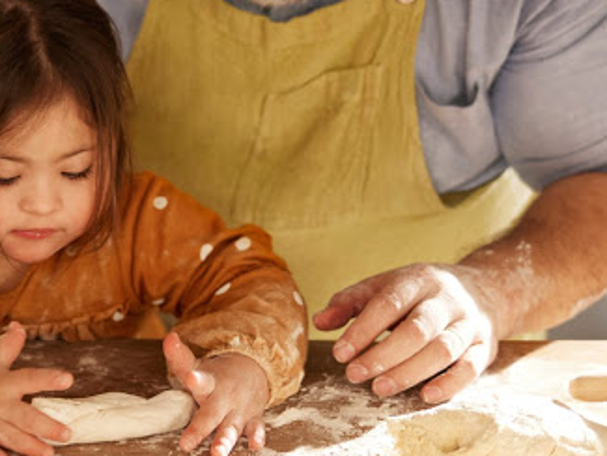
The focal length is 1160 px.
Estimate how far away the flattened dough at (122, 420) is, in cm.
125.9
